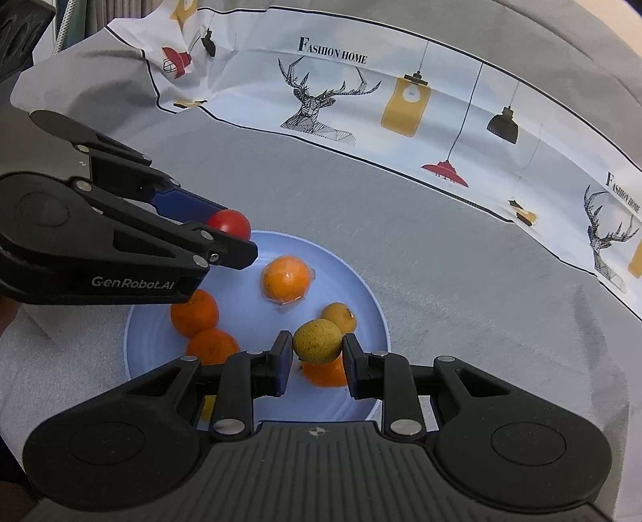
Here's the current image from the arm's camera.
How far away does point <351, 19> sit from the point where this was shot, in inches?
around 14.8 inches
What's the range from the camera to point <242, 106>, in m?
around 0.465 metres
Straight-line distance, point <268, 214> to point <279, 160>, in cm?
around 10.5 centimetres
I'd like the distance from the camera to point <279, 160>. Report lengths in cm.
around 37.9 centimetres
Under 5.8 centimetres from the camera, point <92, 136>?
no
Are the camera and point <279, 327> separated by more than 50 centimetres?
no
